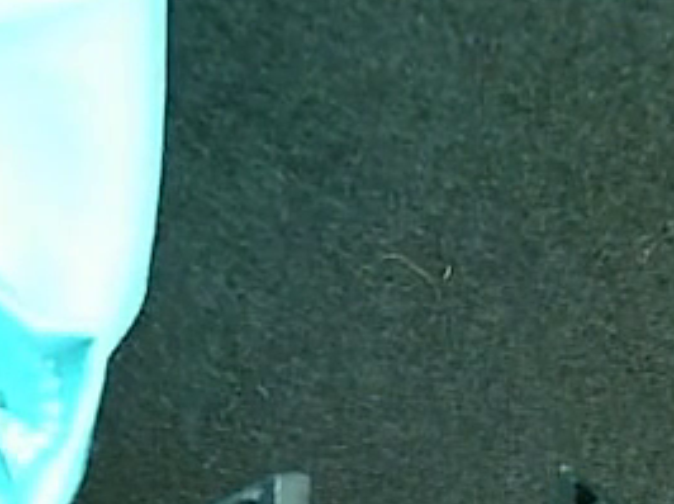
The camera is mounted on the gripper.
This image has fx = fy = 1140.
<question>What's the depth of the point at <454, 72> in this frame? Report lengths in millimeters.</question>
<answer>Roughly 207 millimeters</answer>
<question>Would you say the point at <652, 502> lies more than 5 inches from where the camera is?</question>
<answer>Yep</answer>
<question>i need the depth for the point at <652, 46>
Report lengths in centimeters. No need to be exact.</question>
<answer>Roughly 20 centimeters</answer>
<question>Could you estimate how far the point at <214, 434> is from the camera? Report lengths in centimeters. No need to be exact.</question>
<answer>Roughly 22 centimeters</answer>
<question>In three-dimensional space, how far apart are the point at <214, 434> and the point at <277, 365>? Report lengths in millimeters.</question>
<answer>Roughly 18 millimeters</answer>
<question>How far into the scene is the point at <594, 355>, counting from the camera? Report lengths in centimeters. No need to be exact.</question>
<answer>Roughly 21 centimeters</answer>
